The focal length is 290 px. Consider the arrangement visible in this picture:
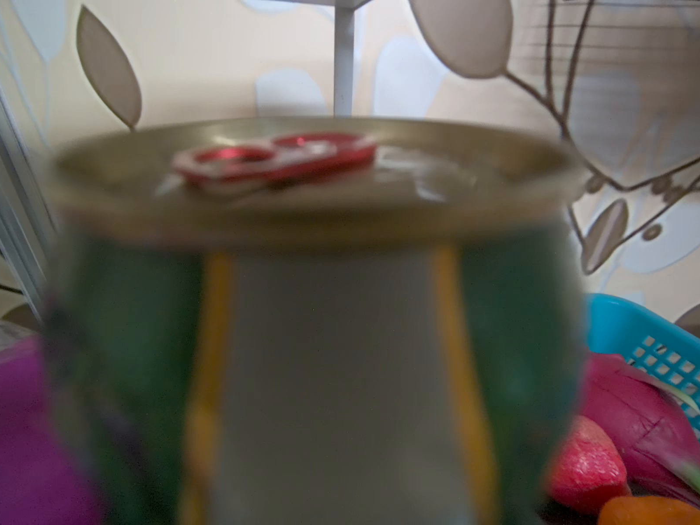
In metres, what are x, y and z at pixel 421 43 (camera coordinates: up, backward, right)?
(0.166, -0.243, 0.056)

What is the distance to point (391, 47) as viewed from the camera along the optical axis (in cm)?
24.3

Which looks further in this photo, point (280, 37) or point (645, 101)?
point (645, 101)

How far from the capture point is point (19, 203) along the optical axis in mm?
264

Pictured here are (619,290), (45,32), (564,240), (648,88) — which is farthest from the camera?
(619,290)

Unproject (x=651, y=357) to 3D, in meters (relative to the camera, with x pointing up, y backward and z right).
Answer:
(-0.086, -0.316, 0.292)

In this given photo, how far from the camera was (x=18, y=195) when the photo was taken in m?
0.261

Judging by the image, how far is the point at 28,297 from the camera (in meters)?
0.293

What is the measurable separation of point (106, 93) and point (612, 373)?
1.650 feet

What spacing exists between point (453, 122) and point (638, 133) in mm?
162

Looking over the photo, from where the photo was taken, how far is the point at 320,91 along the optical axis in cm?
25.3

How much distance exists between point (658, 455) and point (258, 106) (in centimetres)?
41.0

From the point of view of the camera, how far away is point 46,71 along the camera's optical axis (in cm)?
23.5

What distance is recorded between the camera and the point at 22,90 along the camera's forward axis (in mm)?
239

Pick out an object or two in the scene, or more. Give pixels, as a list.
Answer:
- green-white can (313,318)

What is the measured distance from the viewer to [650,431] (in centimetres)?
24.9

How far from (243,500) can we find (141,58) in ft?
1.032

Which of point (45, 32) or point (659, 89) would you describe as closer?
point (45, 32)
